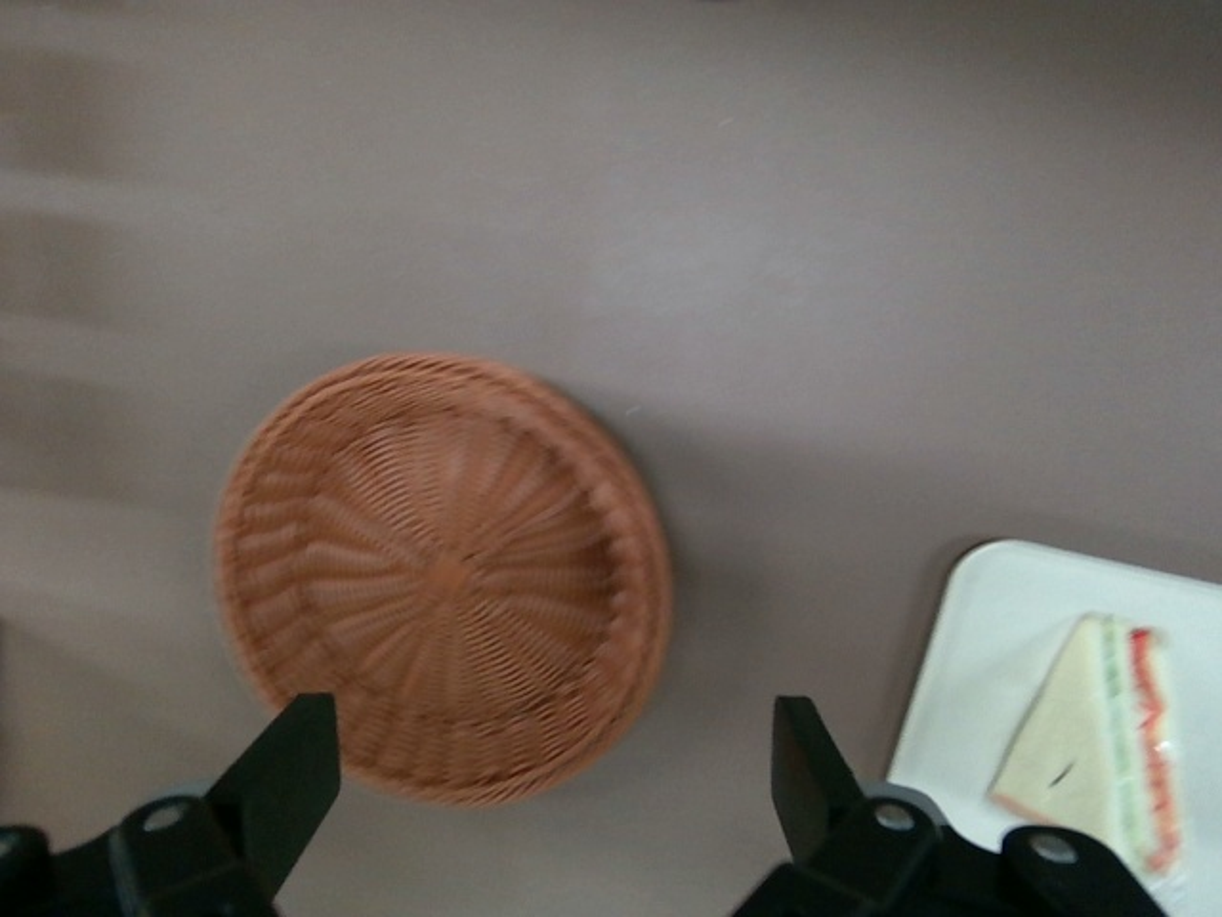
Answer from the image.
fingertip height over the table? 32.9 cm
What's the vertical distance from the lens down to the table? 48.0 cm
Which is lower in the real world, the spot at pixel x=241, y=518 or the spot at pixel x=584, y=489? the spot at pixel x=584, y=489
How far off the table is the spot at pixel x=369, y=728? 3.1 cm
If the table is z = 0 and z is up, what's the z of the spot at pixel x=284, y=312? 0.0 cm
